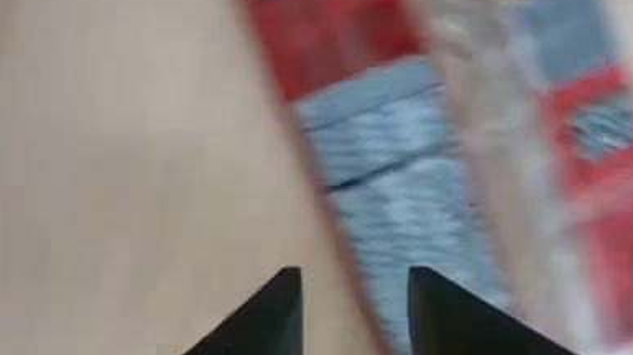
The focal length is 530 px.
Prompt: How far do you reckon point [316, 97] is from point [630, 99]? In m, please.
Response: My estimate is 0.112 m.

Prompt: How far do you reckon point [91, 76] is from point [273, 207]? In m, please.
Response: My estimate is 0.056 m.

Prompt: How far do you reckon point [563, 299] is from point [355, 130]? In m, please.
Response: My estimate is 0.091 m.

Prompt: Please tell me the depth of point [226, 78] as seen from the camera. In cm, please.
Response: About 13.8 cm from the camera.

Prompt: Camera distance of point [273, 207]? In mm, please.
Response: Around 142 mm.

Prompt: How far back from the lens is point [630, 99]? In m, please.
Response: Estimated at 0.180 m.

